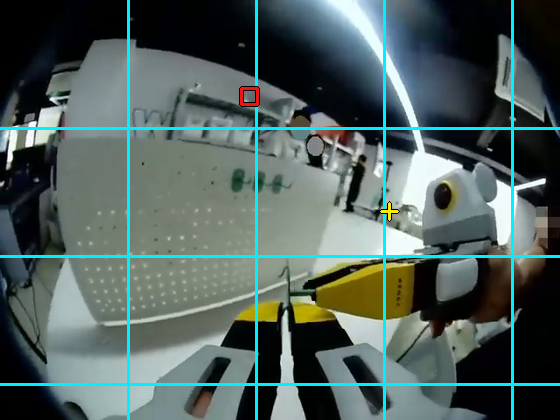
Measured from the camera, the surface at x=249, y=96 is 2.7 m away.
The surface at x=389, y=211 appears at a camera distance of 3.1 m.
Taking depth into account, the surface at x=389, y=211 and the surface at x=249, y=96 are 3.2 m apart.
